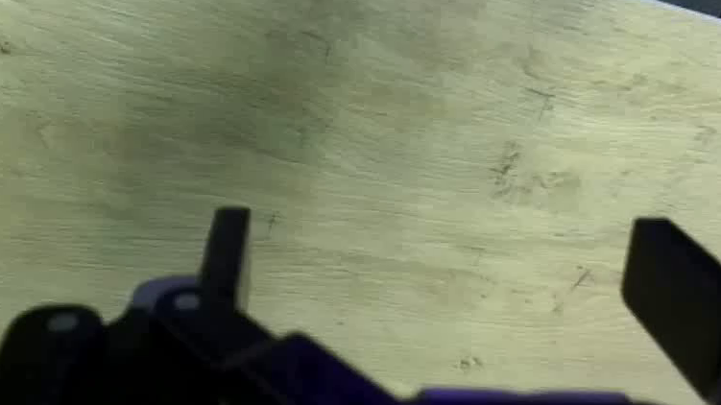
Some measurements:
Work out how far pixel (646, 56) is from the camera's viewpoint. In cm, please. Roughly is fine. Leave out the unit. 49
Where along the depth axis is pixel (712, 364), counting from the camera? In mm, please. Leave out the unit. 136
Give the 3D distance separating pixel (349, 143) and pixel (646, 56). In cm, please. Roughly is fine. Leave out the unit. 21
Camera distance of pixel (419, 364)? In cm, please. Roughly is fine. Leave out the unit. 56
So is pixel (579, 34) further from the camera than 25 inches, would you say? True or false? False
